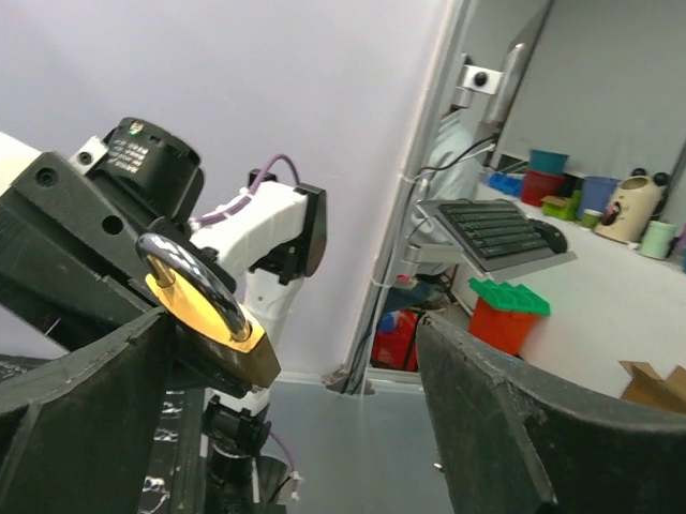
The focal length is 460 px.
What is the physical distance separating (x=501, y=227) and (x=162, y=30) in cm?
68.5

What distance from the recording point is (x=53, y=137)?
694mm

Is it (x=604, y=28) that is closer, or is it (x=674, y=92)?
(x=674, y=92)

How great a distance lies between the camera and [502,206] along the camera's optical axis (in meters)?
1.012

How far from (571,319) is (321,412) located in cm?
229.3

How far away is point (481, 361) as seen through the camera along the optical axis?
101 mm

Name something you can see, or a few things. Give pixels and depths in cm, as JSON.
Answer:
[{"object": "padlock", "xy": [209, 316], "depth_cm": 11.0}]

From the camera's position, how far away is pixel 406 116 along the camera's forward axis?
0.830 metres

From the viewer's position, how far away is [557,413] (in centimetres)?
7.2

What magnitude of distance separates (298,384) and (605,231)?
2382mm

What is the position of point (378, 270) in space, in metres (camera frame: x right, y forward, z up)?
(0.067, 0.905, -0.026)

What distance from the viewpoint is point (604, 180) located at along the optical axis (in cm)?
287.1

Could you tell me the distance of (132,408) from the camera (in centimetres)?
10.7

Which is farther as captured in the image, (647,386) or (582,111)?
(582,111)

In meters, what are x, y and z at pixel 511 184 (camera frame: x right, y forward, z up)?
(1.240, 3.555, 0.535)

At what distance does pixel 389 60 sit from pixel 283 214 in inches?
17.54

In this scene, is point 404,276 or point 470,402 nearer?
point 470,402

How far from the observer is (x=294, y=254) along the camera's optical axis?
54.6 centimetres
